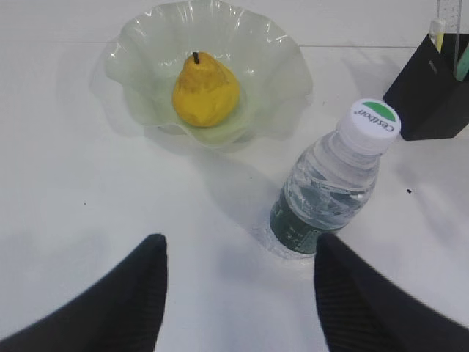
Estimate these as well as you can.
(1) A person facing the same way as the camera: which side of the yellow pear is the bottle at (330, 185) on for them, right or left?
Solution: right
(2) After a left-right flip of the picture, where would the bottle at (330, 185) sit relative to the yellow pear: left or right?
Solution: left
